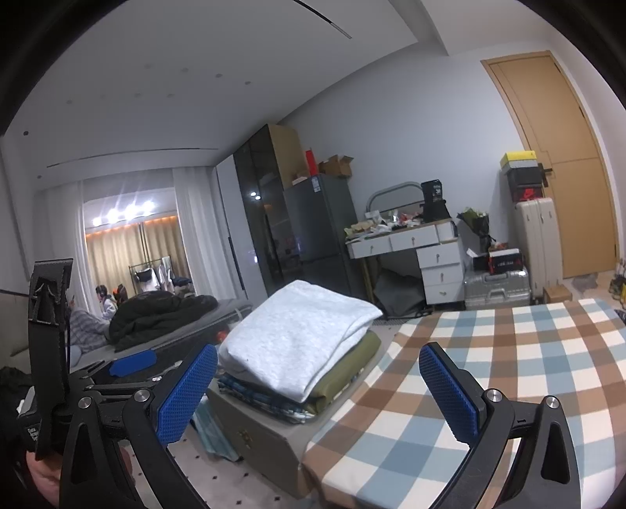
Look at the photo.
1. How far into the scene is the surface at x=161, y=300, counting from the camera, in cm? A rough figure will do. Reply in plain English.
The depth of the surface at x=161, y=300 is 154 cm.
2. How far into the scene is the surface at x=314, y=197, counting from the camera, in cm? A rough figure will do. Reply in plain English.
The depth of the surface at x=314, y=197 is 219 cm.
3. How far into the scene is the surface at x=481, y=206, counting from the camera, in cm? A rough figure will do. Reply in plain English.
The depth of the surface at x=481, y=206 is 167 cm.
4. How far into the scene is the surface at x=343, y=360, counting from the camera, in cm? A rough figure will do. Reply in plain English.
The depth of the surface at x=343, y=360 is 42 cm.
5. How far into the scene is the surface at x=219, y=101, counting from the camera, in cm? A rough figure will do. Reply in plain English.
The depth of the surface at x=219, y=101 is 190 cm.
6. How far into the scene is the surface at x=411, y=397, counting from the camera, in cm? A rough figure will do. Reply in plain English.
The depth of the surface at x=411, y=397 is 38 cm.
